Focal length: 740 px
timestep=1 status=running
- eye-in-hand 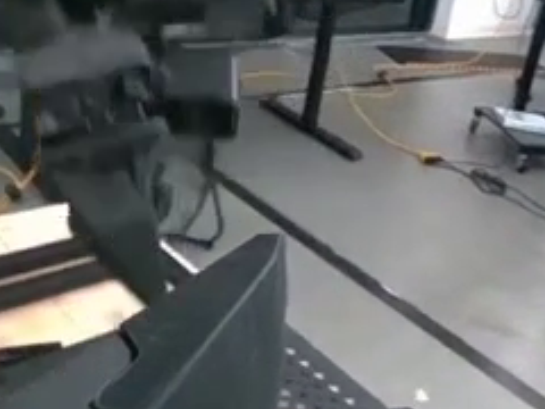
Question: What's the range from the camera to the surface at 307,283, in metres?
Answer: 2.53 m

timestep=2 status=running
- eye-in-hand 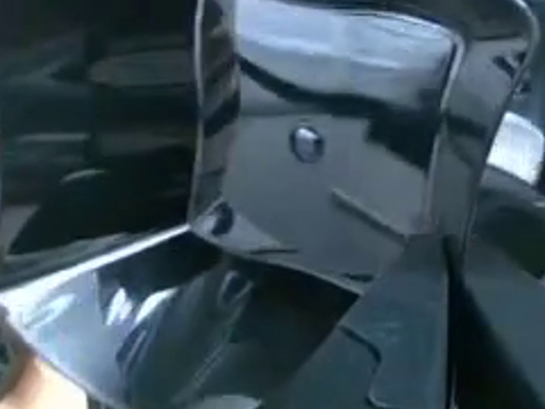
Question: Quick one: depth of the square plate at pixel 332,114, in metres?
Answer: 0.12 m

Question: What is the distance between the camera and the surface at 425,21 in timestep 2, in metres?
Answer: 0.11 m

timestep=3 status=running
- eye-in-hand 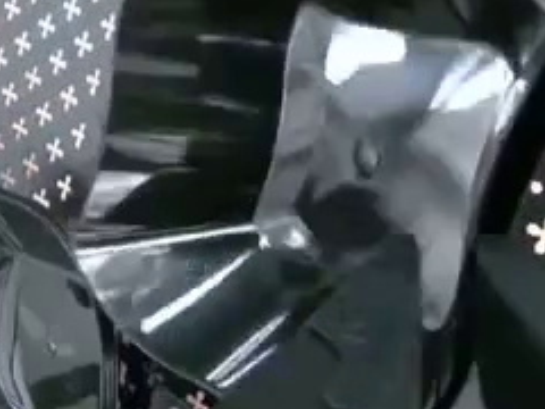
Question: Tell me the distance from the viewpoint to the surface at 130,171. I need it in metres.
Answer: 0.19 m

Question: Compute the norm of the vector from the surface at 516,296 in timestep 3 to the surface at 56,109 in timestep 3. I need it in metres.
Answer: 0.17 m

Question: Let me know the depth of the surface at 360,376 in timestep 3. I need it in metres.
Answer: 0.07 m

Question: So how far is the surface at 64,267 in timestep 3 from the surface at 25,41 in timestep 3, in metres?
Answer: 0.08 m

